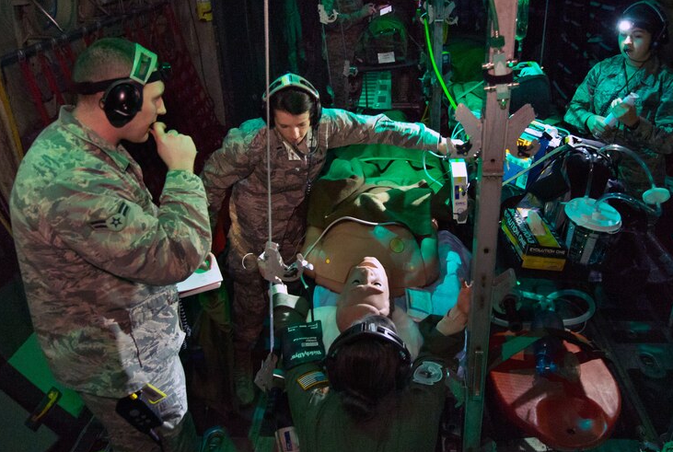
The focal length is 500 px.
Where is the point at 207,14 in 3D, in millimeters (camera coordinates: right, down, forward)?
(-1311, -2183, 5078)

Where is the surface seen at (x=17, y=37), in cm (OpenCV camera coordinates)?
(-184, -111, 298)

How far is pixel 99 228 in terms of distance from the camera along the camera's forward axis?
6.29 feet

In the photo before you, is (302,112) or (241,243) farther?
(241,243)

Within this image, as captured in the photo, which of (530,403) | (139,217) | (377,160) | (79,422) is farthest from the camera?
(377,160)

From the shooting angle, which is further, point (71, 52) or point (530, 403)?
point (71, 52)

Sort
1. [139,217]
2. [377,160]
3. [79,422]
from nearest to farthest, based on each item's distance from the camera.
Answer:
1. [139,217]
2. [79,422]
3. [377,160]

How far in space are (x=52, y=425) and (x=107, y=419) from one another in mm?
1063

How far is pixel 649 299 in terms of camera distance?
3.94 m

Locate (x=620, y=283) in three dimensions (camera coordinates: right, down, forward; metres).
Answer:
(2.04, 0.41, 3.42)

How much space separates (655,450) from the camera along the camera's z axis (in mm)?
2712

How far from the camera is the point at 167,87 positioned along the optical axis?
4692 millimetres

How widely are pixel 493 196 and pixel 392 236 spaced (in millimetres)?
1618

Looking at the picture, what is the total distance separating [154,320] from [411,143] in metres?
1.83

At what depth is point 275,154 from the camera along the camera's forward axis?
327cm

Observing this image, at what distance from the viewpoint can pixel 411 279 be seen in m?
3.12

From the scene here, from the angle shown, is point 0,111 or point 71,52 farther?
point 71,52

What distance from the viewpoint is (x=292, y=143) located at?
317cm

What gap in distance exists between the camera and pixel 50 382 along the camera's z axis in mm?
3245

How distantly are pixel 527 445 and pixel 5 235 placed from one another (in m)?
3.33

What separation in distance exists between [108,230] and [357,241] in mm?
1626

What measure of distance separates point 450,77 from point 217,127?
9.24 ft

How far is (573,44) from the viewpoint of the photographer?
7491 mm
